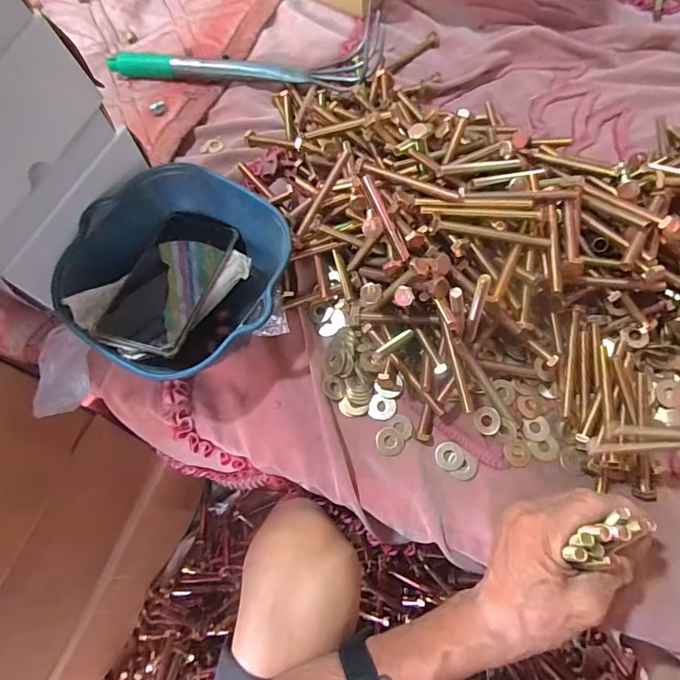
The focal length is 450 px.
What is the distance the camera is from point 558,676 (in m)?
0.596

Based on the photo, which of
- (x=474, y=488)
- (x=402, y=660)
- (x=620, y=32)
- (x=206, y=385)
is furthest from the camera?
(x=620, y=32)

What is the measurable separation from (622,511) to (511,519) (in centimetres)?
7.1

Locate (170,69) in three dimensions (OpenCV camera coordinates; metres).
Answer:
(-0.213, -0.341, 0.565)

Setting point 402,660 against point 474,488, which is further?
point 474,488

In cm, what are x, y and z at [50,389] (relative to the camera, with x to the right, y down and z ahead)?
(-23.3, 3.9, 36.1)

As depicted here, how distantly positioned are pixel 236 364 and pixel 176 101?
36.0 cm

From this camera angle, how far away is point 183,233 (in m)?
0.468

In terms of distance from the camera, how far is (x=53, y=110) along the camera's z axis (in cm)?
35.2

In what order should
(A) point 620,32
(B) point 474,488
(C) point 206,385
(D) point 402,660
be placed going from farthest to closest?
(A) point 620,32, (C) point 206,385, (B) point 474,488, (D) point 402,660

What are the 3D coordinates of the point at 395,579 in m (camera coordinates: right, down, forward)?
(0.089, 0.379, 0.711)

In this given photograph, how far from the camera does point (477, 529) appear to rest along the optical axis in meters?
0.391

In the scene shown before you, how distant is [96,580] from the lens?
597mm

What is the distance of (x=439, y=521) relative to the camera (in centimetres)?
38.6

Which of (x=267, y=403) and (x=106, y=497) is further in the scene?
(x=106, y=497)

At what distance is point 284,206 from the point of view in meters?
0.499

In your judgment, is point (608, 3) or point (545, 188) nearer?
point (545, 188)

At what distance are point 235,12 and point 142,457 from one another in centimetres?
63.5

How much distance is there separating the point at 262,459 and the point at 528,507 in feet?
0.738

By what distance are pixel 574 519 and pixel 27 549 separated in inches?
19.45

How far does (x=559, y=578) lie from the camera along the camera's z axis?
0.976ft

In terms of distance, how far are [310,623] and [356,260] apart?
315 mm

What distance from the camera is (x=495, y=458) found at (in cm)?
39.8
